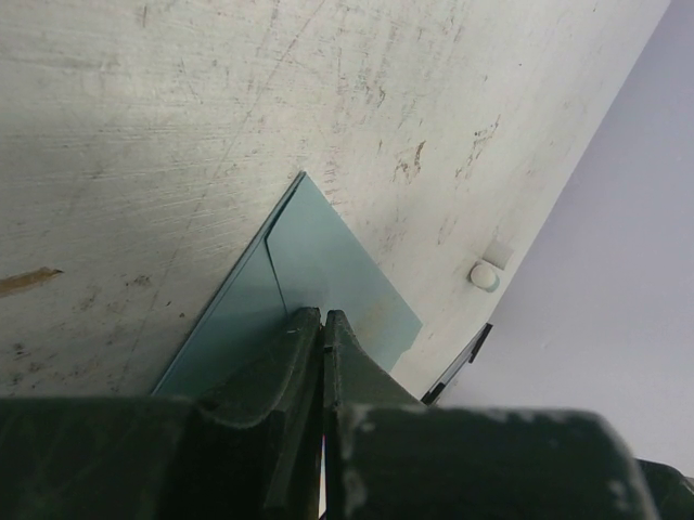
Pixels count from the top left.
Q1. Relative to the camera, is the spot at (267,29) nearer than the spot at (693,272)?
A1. yep

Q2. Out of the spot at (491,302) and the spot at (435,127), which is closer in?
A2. spot at (435,127)

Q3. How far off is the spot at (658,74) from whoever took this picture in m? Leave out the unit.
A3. 0.627

